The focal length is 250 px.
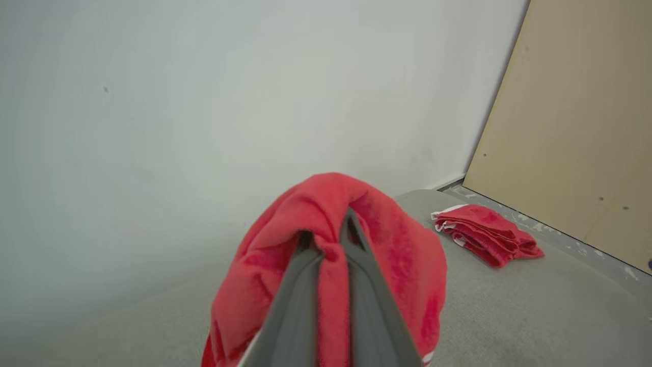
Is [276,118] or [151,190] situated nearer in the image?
[151,190]

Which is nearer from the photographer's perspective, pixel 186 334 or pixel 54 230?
pixel 186 334

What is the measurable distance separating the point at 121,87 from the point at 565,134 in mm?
1530

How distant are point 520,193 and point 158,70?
1553 mm

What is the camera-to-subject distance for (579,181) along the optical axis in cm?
105.3

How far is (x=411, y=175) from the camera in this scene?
109.3 centimetres

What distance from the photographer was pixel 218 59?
47.2cm

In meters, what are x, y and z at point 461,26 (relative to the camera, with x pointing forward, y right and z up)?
(0.841, 0.471, 0.519)

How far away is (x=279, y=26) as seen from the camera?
0.511 metres

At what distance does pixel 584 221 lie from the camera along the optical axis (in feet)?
3.500

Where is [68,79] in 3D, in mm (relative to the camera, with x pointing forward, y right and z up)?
(360, -386, 149)

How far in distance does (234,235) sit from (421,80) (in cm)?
76.5

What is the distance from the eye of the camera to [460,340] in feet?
1.001

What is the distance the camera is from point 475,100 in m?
1.123

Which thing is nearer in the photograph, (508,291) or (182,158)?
(508,291)

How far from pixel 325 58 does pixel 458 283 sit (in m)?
0.540

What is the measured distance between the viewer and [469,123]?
1.200 metres

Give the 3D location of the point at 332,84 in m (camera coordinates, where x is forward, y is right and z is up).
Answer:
(0.648, 0.023, 0.240)

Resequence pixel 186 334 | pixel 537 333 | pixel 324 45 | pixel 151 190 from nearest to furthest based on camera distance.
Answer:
pixel 186 334 < pixel 537 333 < pixel 151 190 < pixel 324 45

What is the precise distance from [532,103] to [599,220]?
58.9cm

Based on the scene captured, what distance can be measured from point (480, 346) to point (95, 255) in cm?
68.3

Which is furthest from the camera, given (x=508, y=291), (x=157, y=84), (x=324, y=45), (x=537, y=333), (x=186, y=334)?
(x=324, y=45)

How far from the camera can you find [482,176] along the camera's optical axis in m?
1.370
